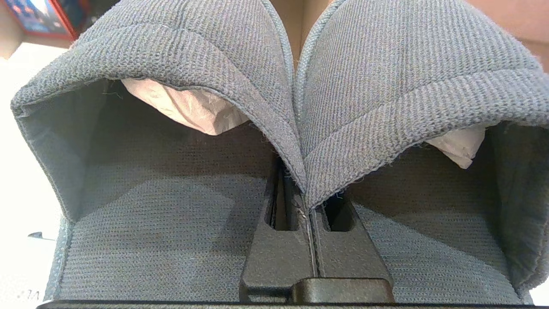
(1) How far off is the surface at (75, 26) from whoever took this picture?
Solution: The camera is 75.1 centimetres from the surface at (75, 26).
